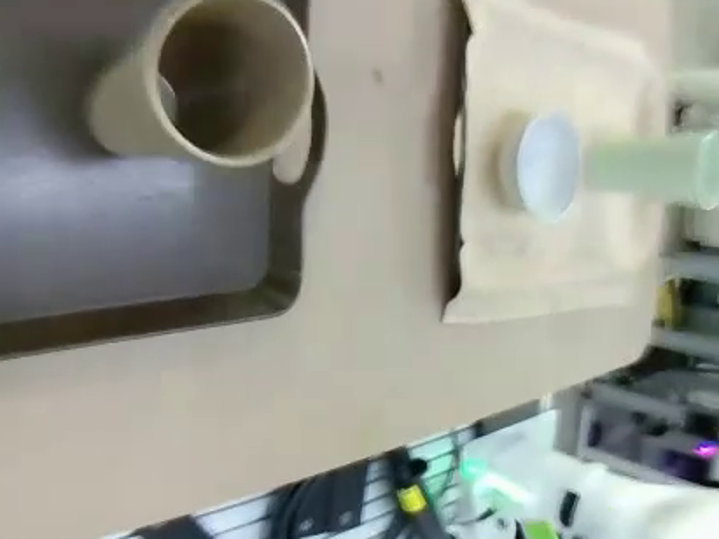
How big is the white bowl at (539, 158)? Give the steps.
True size ~ 10.9 cm
Edge pixels: (540, 116), (540, 219)
Size in the image = 219 - 116 = 103 px
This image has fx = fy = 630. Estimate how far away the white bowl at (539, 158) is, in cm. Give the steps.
Distance from the camera = focal length * true size / size in the image = 630 * 10.9 / 103 = 66.7 cm
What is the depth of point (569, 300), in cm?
79.4
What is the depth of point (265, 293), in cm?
49.0
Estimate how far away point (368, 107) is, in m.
0.532
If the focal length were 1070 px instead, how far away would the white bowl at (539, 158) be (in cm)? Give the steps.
Distance from the camera = focal length * true size / size in the image = 1070 * 10.9 / 103 = 113.2 cm
